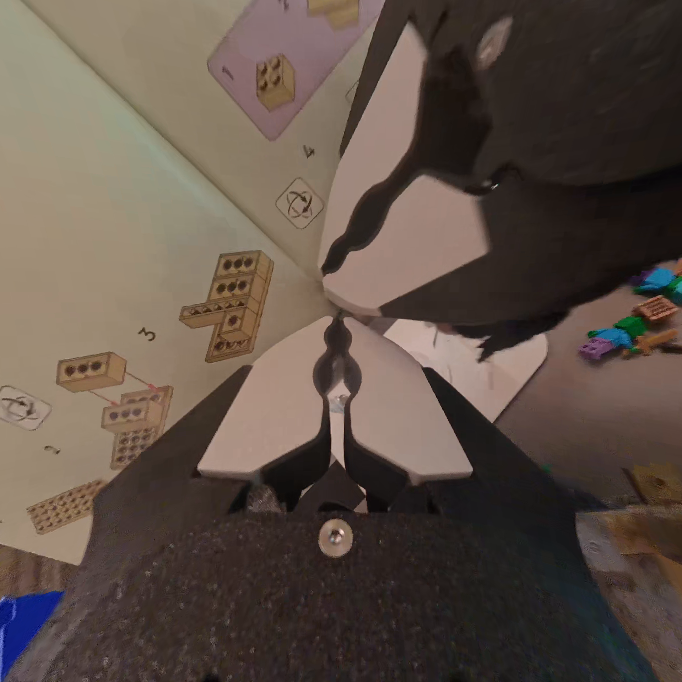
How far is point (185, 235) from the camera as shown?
0.108 meters

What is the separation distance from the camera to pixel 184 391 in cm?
12.3

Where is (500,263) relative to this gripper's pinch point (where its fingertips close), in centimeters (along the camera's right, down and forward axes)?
(3.3, -0.6, -8.7)

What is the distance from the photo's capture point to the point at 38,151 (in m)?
0.088

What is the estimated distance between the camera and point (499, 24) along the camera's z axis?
0.048m

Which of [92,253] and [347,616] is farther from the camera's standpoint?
[92,253]

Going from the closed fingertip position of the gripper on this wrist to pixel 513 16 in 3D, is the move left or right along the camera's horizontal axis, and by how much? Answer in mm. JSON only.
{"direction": "right", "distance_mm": 29}

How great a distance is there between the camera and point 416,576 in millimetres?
45

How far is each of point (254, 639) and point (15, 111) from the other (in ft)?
0.473

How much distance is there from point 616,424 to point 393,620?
0.878ft

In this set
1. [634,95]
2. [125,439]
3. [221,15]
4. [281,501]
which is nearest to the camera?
[634,95]

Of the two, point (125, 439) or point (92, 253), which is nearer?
point (92, 253)

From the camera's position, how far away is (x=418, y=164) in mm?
77

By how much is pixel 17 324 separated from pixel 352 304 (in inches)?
4.65

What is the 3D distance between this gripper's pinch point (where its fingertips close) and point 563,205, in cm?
10.5

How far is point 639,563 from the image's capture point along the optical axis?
12.5 cm

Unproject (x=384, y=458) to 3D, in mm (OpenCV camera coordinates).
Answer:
(10, 27, 66)

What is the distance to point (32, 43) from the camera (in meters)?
0.084

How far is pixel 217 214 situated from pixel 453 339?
0.251 m

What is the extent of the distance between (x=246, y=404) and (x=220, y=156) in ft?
0.304

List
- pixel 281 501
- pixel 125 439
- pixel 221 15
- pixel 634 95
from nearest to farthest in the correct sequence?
pixel 634 95 → pixel 281 501 → pixel 221 15 → pixel 125 439

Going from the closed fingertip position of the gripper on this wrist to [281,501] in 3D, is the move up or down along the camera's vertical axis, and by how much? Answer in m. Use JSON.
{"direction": "down", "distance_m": 0.049}

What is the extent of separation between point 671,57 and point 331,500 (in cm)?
33.4

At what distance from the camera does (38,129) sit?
0.087 m

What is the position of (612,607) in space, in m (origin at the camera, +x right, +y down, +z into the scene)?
(0.117, 0.115, 0.124)

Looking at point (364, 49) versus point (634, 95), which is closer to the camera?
point (634, 95)

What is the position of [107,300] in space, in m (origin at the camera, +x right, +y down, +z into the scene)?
(-0.086, -0.015, 0.105)
